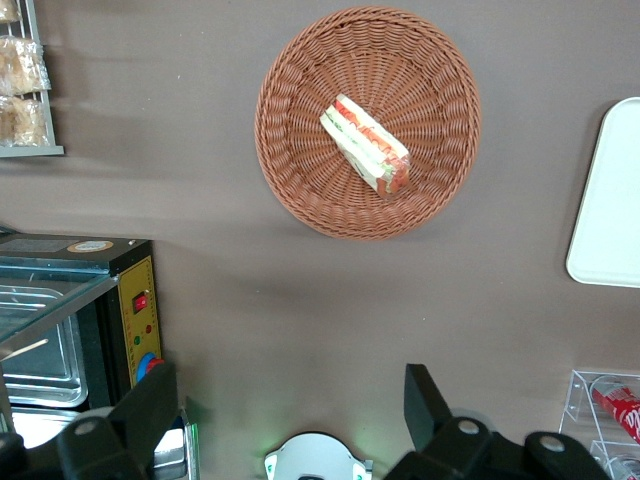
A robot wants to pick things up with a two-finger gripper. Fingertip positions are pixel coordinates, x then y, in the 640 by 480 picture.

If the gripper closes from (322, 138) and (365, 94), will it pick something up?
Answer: No

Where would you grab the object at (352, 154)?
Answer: [[355, 174], [396, 129]]

